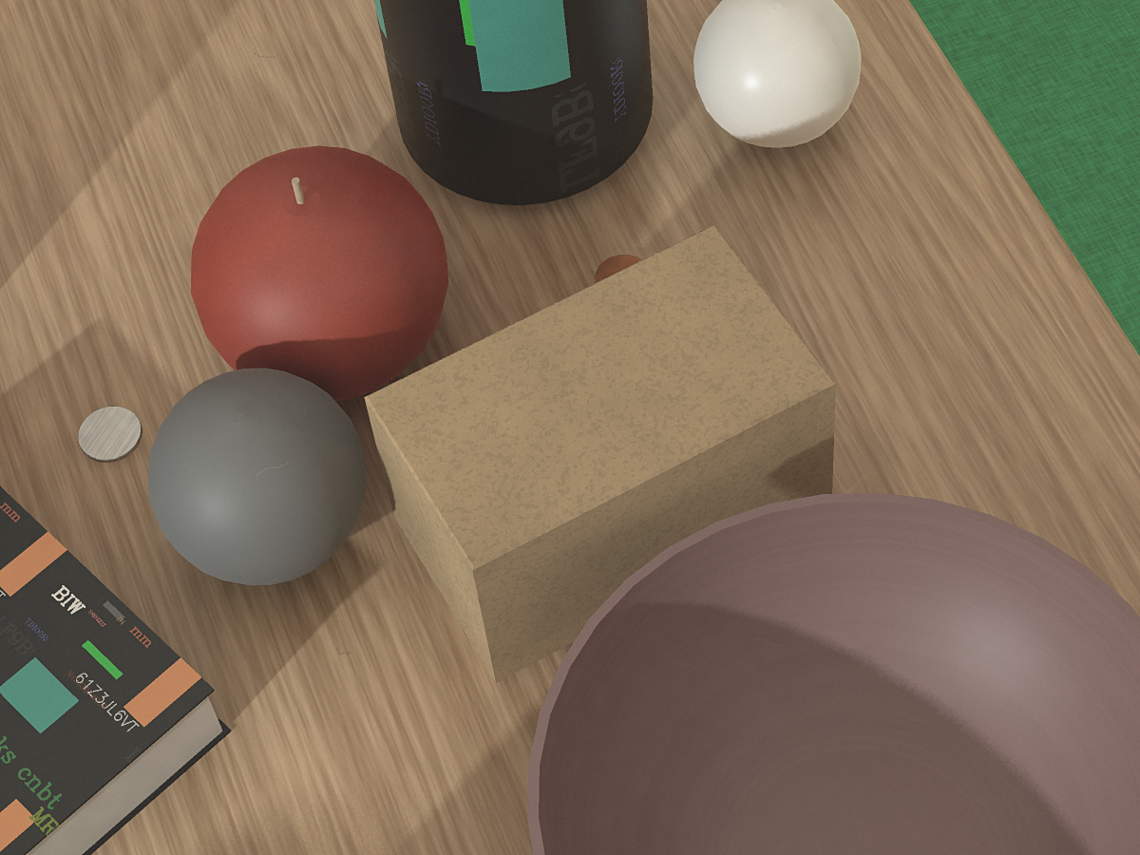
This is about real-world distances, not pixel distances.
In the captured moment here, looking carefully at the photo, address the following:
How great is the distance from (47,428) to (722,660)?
24.4 centimetres

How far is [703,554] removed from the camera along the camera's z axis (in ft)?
2.350

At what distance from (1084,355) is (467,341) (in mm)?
202

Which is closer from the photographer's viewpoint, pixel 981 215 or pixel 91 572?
pixel 91 572

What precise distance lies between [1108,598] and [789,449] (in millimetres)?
106

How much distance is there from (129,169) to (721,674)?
0.974 feet

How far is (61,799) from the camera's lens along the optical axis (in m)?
0.717

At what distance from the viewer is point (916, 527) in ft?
2.360

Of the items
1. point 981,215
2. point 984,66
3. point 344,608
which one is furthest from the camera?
point 984,66

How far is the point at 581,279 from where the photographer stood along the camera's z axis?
0.840 meters

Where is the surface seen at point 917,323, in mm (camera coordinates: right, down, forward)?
(114, -34, 820)

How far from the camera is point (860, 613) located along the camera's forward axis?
28.98 inches

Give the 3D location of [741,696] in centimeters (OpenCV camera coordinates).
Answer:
(5.1, 7.9, 73.6)

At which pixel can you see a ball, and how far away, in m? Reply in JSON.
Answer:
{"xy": [256, 476], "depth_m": 0.733}

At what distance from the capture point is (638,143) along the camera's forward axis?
861 mm

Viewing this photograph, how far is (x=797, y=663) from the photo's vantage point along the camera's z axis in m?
0.739

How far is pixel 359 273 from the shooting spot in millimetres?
764

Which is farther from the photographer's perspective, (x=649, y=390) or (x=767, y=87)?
(x=767, y=87)

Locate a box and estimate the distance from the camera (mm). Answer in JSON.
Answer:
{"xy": [599, 442], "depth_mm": 720}
